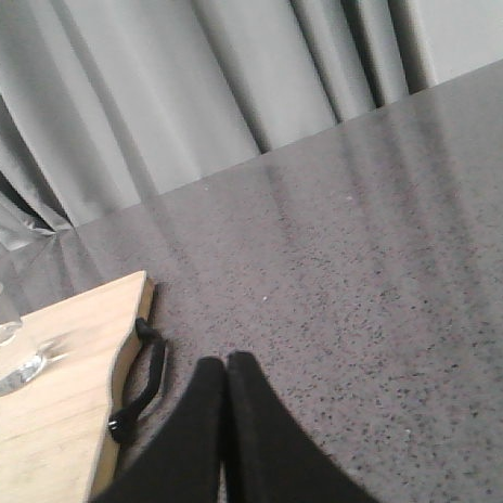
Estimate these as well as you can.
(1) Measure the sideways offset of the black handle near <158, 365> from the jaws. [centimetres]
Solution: 4.1 left
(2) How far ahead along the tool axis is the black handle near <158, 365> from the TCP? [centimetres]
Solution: 17.5
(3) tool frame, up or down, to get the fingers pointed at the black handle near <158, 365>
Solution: down
